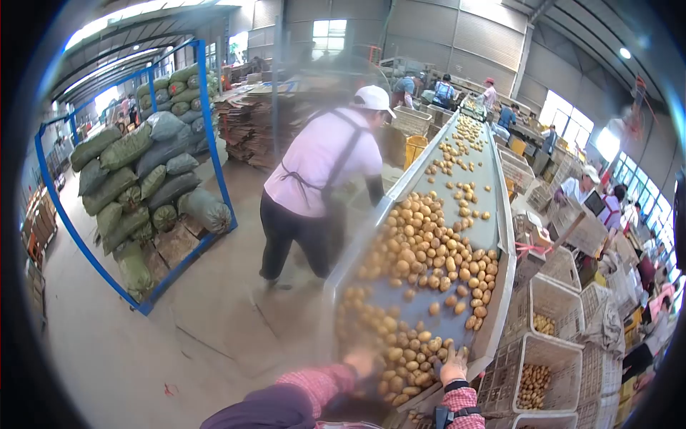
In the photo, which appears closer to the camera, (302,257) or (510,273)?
(510,273)

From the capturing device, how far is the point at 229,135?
2.317 meters

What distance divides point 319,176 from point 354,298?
0.538 metres

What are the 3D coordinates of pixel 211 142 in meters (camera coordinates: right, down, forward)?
(-1.084, -0.593, 1.320)

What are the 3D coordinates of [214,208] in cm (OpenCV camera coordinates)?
(-119.0, -10.3, 159.4)

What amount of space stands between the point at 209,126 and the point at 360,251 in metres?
1.429

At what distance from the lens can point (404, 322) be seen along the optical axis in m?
0.651

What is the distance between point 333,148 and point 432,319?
80.4cm

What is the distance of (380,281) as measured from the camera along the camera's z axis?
746 mm

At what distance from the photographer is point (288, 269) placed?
5.627ft

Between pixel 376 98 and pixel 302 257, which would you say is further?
pixel 302 257

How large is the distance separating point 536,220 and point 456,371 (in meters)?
0.751

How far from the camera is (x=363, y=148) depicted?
39.09 inches

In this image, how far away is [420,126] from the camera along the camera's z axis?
2828 mm

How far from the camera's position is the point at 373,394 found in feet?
1.714

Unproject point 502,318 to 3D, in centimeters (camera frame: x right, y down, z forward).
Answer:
(49.3, 32.6, 56.3)

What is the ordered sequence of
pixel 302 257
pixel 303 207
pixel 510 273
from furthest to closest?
pixel 302 257
pixel 303 207
pixel 510 273

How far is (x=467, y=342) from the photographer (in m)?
0.615

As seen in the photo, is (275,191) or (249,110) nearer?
(275,191)

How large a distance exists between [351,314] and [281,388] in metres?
0.406

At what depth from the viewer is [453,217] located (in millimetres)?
938

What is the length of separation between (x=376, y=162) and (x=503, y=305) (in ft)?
2.773

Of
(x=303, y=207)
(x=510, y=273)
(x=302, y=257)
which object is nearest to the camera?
(x=510, y=273)
